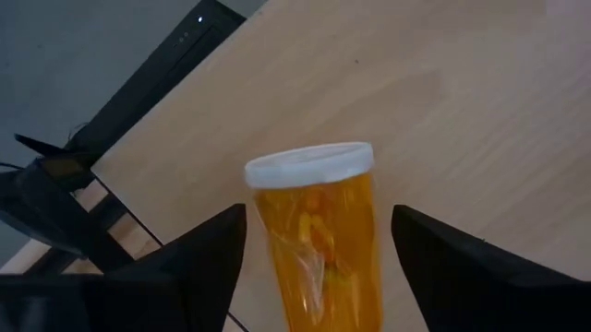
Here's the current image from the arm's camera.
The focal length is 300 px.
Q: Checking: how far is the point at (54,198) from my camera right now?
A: Depth: 9.7 cm.
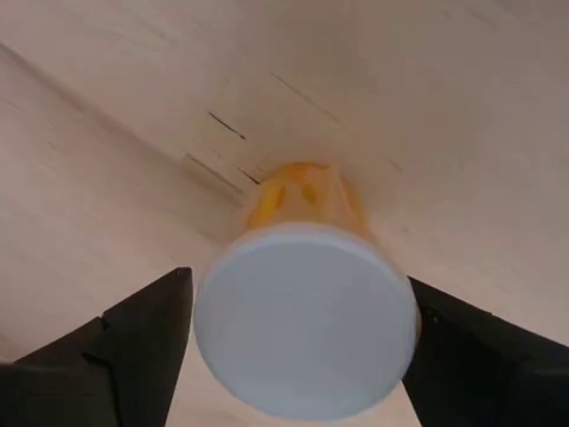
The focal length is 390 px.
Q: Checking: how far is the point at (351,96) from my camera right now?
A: Depth: 12.3 cm.
